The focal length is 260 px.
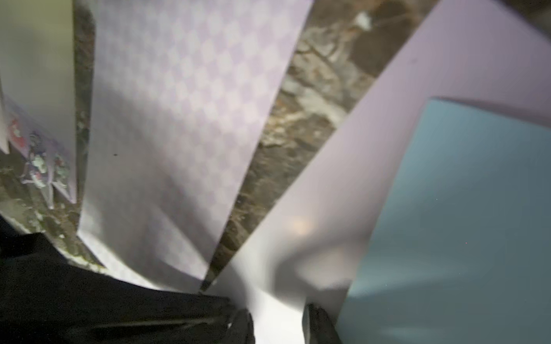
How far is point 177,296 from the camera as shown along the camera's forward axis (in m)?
0.104

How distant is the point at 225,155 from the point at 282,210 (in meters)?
0.029

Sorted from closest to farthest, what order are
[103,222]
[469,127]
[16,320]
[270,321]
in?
[469,127] → [16,320] → [270,321] → [103,222]

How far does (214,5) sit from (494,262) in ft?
0.344

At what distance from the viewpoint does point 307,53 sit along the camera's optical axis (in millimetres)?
74

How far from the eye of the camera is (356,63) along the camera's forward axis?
0.224ft

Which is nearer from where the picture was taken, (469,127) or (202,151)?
(469,127)

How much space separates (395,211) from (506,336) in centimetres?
4.0

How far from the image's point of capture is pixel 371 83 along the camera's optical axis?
0.068 metres

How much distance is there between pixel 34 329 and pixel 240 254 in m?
0.070

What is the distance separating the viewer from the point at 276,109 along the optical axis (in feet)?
0.274

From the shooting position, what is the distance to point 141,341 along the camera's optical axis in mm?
90

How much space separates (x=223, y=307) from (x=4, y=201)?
0.908ft

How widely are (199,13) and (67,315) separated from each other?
0.339 ft

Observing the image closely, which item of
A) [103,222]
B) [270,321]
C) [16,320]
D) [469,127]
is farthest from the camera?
[103,222]

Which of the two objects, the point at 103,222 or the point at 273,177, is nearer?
the point at 273,177

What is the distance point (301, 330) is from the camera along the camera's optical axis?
0.336 feet

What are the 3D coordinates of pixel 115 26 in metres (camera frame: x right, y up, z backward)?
(-0.068, 0.058, -0.111)

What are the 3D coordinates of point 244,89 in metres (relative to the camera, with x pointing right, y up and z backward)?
(-0.010, 0.026, -0.087)

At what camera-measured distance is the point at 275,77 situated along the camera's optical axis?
0.265 feet

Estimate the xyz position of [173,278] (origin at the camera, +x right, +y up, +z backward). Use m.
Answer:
(-0.053, -0.052, -0.138)

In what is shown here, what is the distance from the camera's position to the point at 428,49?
0.060 meters
